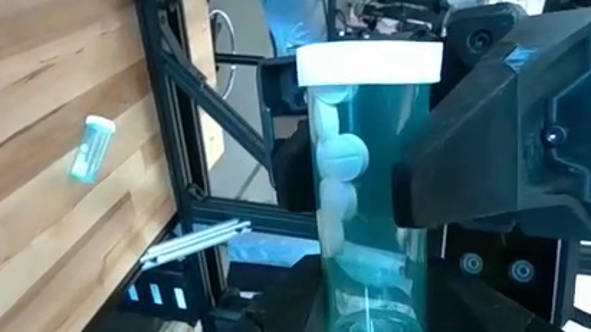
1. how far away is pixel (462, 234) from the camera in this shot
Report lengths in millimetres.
141 mm.
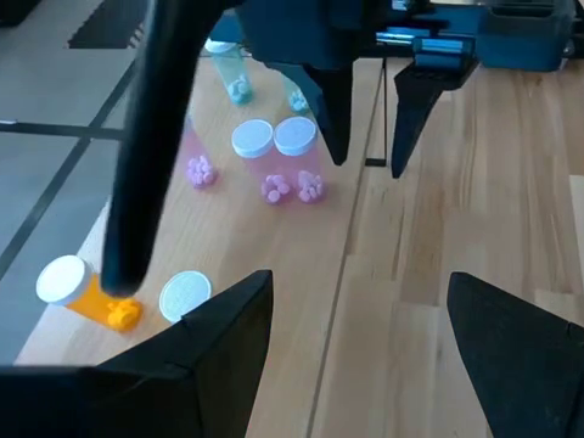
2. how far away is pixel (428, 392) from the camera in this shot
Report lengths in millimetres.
331 mm.
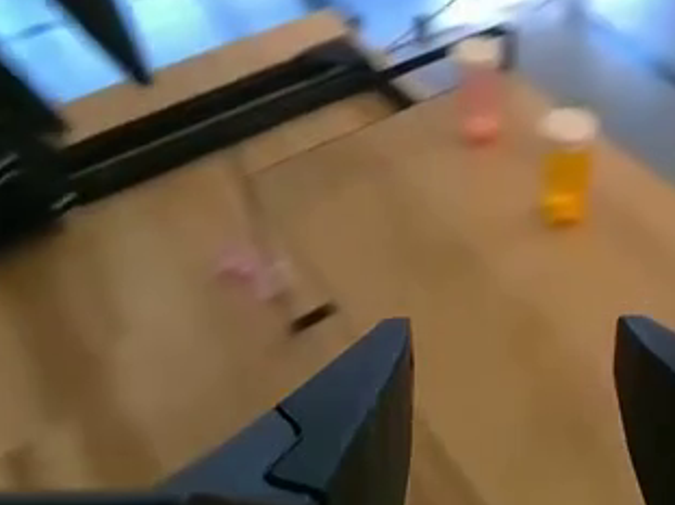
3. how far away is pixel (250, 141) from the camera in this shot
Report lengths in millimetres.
709 mm.
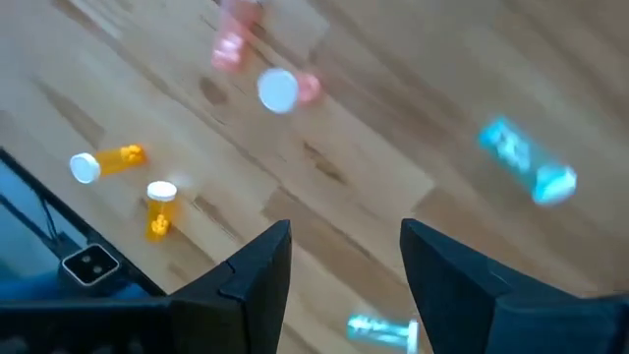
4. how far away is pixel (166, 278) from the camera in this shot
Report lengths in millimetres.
380 mm.
